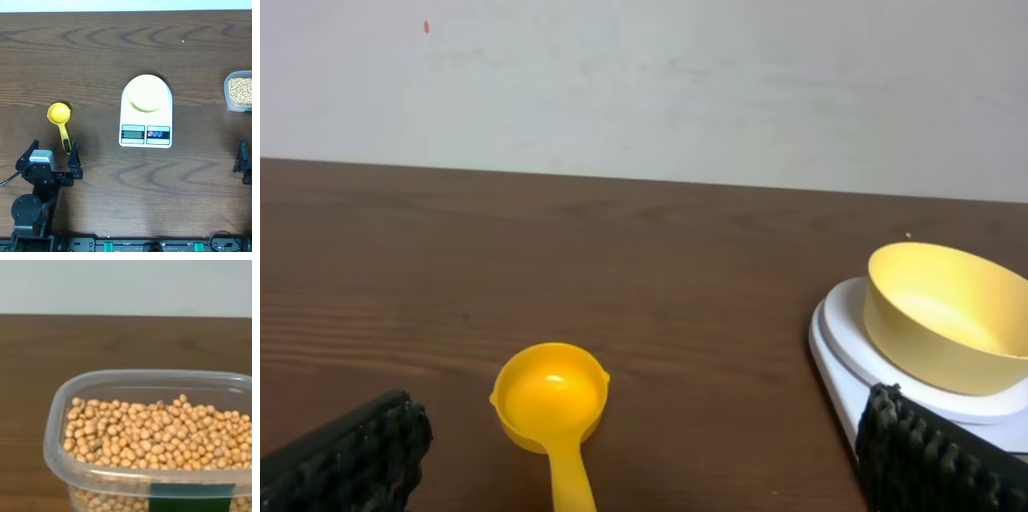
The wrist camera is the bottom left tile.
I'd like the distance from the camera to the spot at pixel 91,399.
331 mm.

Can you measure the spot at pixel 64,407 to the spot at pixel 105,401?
36 mm.

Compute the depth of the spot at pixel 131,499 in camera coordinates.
262 mm.

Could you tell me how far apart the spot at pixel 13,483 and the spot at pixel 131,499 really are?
119 mm.

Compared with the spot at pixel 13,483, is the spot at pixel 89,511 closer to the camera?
Yes.

